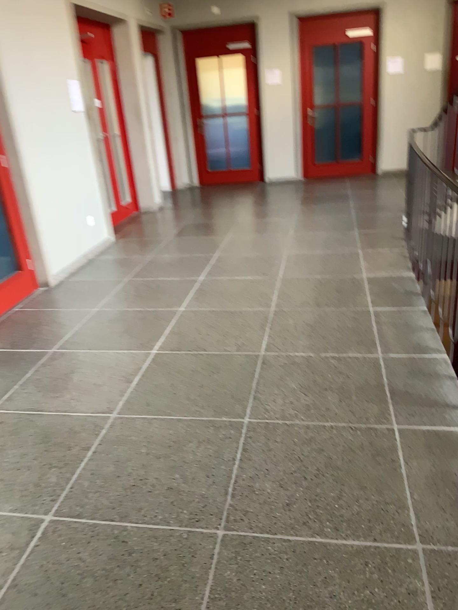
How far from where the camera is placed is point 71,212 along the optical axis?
4980 millimetres

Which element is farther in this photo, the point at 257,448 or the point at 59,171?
the point at 59,171

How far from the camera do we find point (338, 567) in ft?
5.55

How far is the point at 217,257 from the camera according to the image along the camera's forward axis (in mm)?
4898

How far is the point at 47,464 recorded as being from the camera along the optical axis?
7.50 ft

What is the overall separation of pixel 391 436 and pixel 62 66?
4422 mm

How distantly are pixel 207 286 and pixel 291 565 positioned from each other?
273 cm

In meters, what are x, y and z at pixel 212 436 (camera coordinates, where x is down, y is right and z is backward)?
(0.62, -0.08, -2.39)

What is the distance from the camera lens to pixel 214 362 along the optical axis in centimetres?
303

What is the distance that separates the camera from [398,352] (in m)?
2.95

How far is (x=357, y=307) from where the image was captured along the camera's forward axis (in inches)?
141

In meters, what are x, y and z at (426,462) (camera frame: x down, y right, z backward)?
(0.66, 0.82, -2.11)

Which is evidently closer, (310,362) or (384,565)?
(384,565)

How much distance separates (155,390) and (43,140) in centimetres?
289

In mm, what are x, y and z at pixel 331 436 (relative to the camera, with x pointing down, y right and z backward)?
(603, 461, -2311)

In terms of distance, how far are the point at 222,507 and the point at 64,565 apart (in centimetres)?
59

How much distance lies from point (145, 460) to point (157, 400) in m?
0.47

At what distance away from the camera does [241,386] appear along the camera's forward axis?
277cm

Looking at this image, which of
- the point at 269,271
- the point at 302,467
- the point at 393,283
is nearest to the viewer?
the point at 302,467

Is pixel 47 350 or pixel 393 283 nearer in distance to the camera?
pixel 47 350

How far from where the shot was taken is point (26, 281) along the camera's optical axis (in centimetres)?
438

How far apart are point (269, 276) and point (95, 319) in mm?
1480

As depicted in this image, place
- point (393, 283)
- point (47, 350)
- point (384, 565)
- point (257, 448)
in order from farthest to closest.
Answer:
point (393, 283), point (47, 350), point (257, 448), point (384, 565)
